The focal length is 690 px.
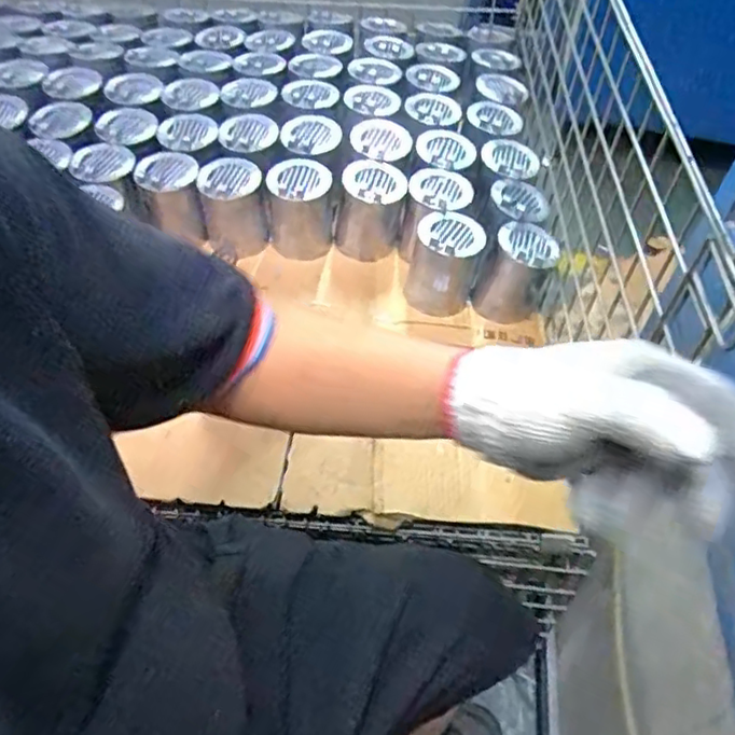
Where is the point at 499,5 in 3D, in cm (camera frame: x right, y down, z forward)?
(24.5, -67.0, 128.4)

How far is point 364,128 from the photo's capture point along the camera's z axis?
3.299 ft

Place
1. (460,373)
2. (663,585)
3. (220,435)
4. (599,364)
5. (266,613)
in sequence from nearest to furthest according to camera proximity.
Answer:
1. (599,364)
2. (460,373)
3. (266,613)
4. (663,585)
5. (220,435)

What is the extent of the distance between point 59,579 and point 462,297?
730 mm

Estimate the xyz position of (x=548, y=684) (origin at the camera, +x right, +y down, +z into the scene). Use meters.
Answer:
(0.267, 0.470, 1.027)

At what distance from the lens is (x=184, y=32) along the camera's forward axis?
47.30 inches

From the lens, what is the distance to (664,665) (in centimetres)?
69.1

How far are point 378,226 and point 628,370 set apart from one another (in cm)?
72.2

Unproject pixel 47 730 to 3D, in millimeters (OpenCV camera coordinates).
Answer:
(-141, 160, 306)

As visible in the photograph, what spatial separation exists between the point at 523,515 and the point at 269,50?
2.846 feet

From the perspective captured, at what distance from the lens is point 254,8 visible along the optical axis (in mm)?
1275

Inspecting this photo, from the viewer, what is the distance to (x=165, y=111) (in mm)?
1054

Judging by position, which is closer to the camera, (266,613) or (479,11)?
(266,613)

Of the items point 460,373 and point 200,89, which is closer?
point 460,373

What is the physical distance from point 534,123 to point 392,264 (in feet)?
1.118

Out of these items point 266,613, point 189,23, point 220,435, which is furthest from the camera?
point 189,23

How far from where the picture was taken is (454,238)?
91.1 cm

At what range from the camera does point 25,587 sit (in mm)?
297

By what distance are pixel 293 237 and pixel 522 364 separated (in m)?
0.680

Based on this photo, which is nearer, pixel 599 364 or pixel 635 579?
pixel 599 364

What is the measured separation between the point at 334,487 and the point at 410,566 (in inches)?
5.51

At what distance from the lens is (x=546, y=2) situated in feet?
3.676

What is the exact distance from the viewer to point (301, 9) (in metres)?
1.291
